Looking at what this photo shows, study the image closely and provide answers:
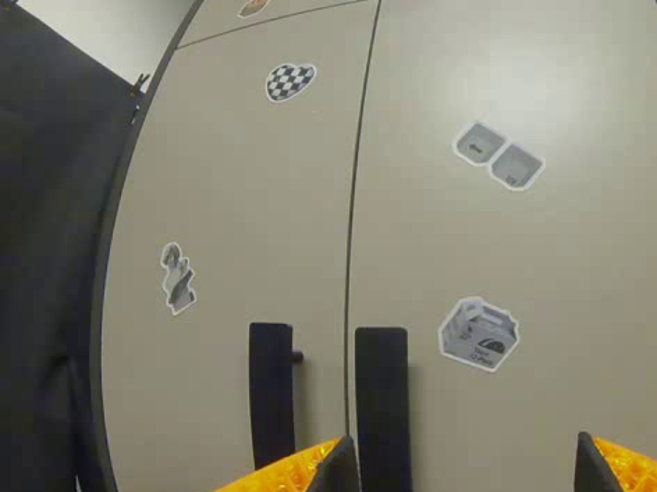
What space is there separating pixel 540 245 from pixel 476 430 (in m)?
0.131

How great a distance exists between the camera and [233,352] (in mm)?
311

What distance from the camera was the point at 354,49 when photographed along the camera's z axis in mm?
350

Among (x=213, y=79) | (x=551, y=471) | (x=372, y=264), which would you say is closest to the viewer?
(x=551, y=471)

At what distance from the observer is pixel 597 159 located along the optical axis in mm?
241

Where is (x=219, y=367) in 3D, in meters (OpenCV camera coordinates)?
(-0.085, 0.097, 0.314)

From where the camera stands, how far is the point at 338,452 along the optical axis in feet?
0.456

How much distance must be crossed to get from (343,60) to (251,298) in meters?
0.227

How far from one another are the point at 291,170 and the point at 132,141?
0.732ft

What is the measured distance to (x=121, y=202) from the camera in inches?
16.40

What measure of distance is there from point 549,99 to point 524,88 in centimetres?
2.1

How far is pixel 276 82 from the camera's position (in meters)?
0.372

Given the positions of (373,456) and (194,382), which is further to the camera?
(194,382)

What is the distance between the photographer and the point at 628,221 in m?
0.223

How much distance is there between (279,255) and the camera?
31.6 centimetres

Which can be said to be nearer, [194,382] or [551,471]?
[551,471]

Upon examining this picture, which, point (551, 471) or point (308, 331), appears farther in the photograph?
point (308, 331)

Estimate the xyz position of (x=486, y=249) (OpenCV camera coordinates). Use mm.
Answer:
(94, 2, 256)

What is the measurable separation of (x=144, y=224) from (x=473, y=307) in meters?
0.300

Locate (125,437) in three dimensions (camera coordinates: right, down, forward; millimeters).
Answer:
(-198, 184, 344)

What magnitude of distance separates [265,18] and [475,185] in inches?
12.48

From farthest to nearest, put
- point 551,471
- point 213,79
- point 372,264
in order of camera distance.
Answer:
point 213,79
point 372,264
point 551,471

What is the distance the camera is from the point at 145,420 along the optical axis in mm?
337
